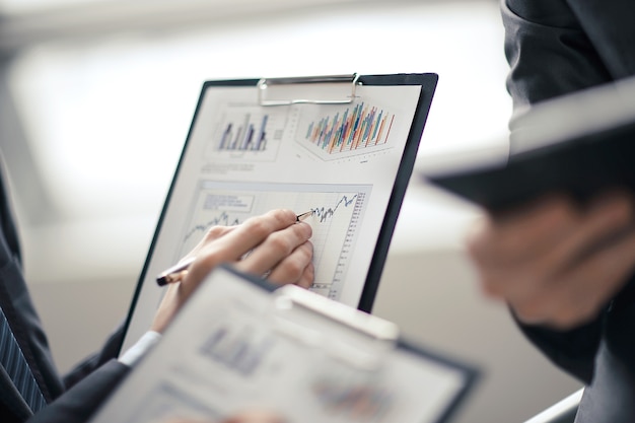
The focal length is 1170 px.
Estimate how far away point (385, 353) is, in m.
0.830
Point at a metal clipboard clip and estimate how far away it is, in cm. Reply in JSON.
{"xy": [334, 328], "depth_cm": 85.2}
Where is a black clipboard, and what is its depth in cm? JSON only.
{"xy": [259, 137], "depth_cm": 120.3}
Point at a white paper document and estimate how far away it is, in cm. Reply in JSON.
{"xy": [286, 177], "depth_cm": 115.7}
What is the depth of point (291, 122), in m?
1.183
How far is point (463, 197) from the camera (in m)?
0.793
